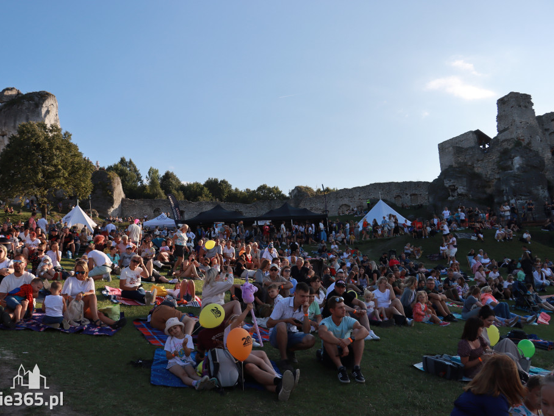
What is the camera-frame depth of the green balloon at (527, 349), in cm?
567.0
